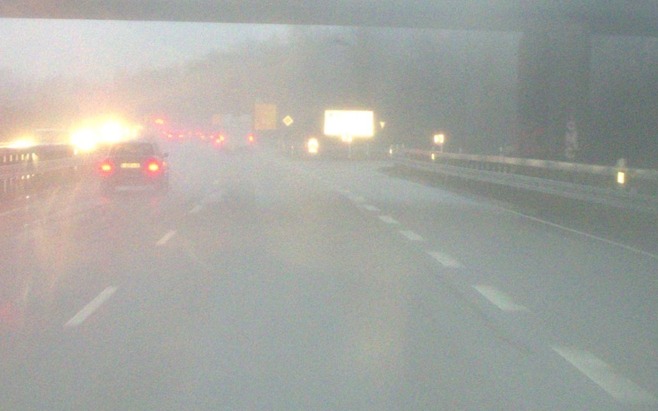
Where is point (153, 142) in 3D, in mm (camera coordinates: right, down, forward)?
(-4501, -1606, 50586)

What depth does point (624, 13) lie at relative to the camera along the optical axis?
167 ft

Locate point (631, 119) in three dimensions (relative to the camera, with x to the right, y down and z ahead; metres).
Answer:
(5.40, -1.53, 35.29)

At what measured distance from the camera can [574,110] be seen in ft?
167

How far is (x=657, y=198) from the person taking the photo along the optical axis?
35.2m

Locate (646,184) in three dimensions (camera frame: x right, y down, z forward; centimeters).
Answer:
(564, -37, 3518)

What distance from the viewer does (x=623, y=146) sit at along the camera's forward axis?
35.2m

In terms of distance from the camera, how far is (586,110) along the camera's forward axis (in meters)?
50.9

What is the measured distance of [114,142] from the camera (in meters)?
50.5

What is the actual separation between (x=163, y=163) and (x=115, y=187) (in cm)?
138

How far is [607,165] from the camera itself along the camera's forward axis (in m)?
35.2

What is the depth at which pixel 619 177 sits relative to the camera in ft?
115

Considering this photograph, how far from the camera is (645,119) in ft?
116
